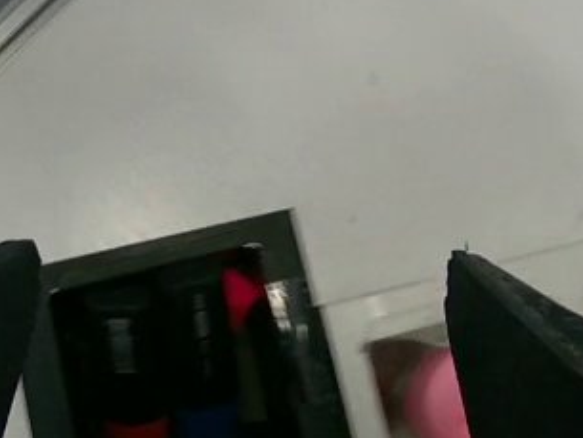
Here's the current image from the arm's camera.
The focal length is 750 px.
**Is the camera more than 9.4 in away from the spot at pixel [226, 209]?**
yes

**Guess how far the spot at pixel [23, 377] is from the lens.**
~253 mm

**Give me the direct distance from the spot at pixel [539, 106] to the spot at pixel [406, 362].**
~222 mm

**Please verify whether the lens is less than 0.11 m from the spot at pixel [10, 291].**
no

